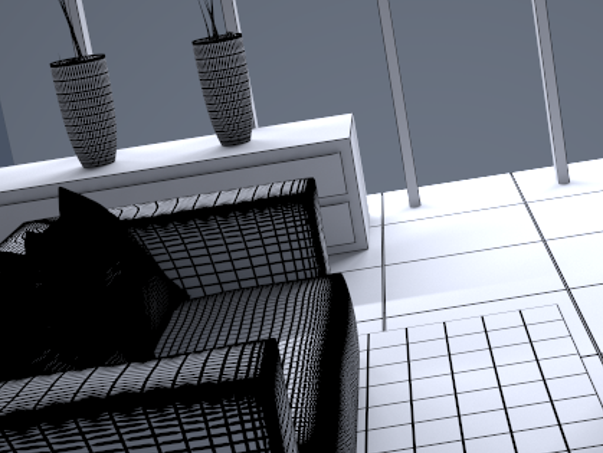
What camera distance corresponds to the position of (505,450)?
3009 mm

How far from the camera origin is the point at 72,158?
548cm

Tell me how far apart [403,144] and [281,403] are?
10.6 ft

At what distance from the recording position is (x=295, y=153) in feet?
16.0

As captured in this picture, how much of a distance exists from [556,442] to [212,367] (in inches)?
42.1

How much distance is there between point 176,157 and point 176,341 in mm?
1854

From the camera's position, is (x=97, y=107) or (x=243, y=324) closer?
(x=243, y=324)

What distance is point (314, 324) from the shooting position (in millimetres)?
3204

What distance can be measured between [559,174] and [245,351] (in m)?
3.35

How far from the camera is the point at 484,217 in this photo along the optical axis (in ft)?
16.8

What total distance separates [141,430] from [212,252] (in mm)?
1402

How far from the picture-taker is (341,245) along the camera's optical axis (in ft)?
16.3

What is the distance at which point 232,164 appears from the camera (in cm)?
492

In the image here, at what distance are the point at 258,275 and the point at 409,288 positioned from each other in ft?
2.96

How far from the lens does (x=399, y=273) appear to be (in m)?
4.57

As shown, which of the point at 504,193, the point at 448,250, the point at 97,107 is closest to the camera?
the point at 448,250

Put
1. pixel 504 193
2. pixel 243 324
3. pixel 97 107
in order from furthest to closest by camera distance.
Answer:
pixel 504 193 → pixel 97 107 → pixel 243 324

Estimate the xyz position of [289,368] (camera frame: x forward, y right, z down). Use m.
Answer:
(2.92, -0.02, 0.32)

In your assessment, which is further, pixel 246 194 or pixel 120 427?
pixel 246 194

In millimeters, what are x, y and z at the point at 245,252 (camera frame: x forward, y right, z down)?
(3615, -154, 71)

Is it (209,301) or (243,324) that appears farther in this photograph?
(209,301)

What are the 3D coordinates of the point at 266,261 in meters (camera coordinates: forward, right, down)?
(3.62, -0.09, 0.10)

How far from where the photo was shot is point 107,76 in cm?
512
